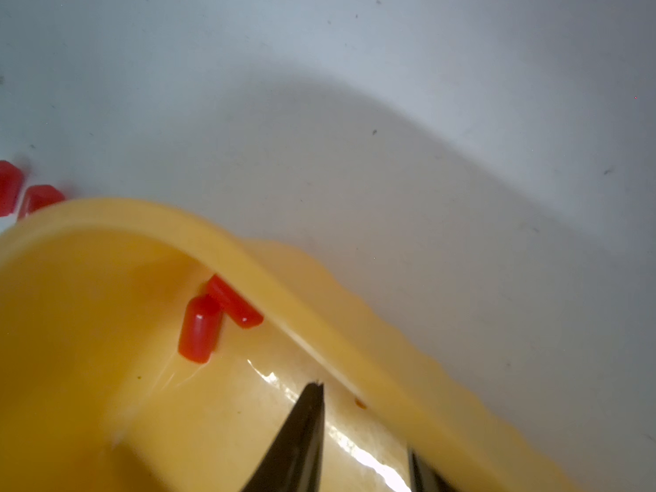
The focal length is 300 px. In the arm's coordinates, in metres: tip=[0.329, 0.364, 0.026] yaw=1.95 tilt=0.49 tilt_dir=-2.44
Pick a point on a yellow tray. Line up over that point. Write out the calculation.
Yellow tray: at (120, 437)
Where the gripper would land: (367, 375)
Gap right in the image ≈ -0.104 m
Gap up in the image ≈ -0.031 m
Image right, in the arm's axes = (cos(yaw), sin(yaw)) = (cos(1.95), sin(1.95)) = (-0.370, 0.929)
Image up, in the arm's axes = (-sin(yaw), cos(yaw)) = (-0.929, -0.370)
Move = gap right × image right + gap up × image up = -0.104 × (-0.370, 0.929) + (-0.031) × (-0.929, -0.370) = (0.067, -0.085) m
Target = tip + move = (0.329, 0.364) + (0.067, -0.085) = (0.396, 0.279) m
Distance to move = √(0.067² + (-0.085)²) = 0.108 m
Already lined up (within 0.02 m)? 0.108 ≥ 0.02, so no
